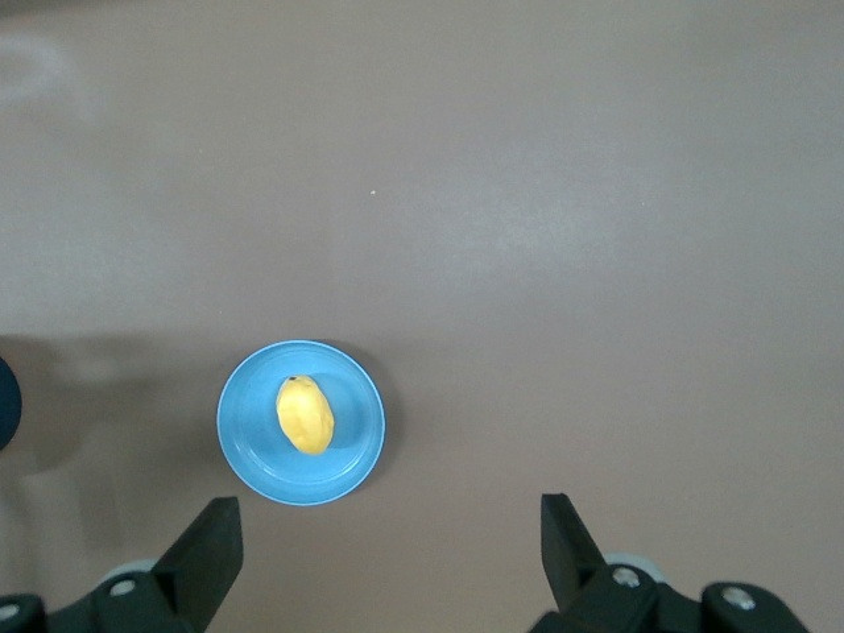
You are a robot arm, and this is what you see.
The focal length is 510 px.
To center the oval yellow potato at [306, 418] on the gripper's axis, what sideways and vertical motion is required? left: 11.3 centimetres / down: 9.1 centimetres
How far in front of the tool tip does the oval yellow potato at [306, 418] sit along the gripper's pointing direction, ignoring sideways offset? 37.6 centimetres
